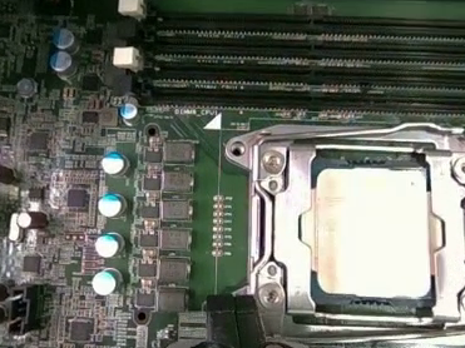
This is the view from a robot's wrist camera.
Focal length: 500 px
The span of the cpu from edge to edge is four centimetres.
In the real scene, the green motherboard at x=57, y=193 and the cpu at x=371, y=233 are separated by eleven centimetres, point to point.
